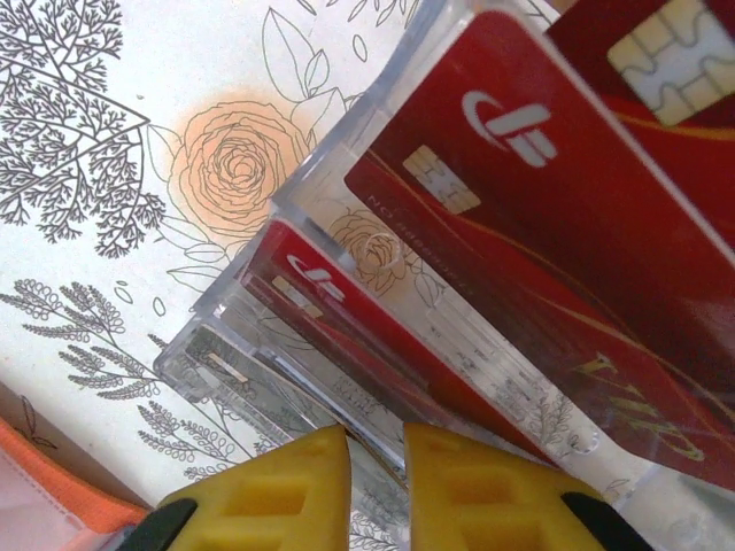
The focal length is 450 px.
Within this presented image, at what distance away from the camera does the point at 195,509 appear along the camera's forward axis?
0.201 ft

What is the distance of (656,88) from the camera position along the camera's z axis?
0.04 metres

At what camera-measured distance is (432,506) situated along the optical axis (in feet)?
0.20

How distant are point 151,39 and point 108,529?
0.14m

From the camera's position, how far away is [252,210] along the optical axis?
129 mm

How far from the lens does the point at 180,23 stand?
0.12 metres

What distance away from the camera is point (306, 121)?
12.8cm

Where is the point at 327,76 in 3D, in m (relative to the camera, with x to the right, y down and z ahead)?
(-0.012, -0.056, 0.127)

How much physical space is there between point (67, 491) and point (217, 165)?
0.332ft

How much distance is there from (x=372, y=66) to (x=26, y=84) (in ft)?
0.31

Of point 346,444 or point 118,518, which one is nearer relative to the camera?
point 346,444

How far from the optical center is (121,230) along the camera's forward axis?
12.6 cm

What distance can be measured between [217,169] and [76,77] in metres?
0.04

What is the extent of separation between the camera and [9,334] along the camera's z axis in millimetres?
126

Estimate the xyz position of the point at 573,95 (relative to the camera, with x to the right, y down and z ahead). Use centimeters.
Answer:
(2.0, -1.7, 4.3)

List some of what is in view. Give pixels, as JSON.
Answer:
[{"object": "red credit cards", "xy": [505, 218]}, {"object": "clear rack", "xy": [310, 172]}]

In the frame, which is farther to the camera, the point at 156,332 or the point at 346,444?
the point at 156,332
